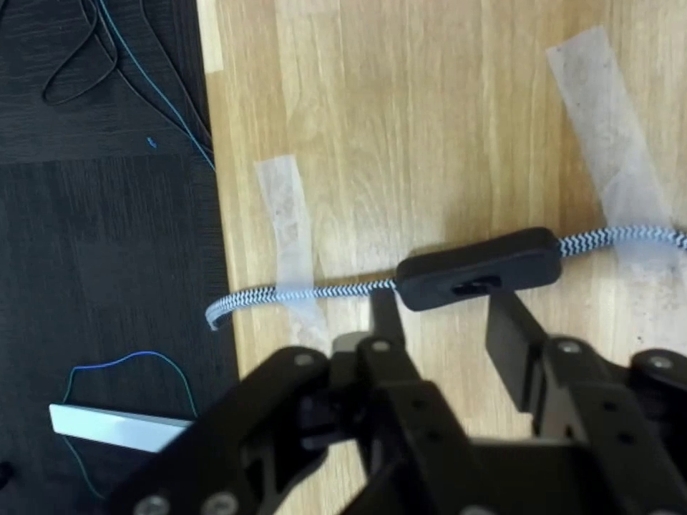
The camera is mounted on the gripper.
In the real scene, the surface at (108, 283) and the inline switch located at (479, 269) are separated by 117cm, point to point.
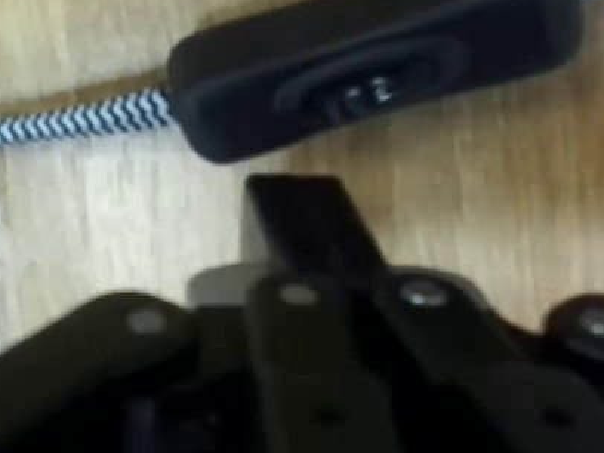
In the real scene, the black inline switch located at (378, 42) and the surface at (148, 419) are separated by 6cm, point to point.
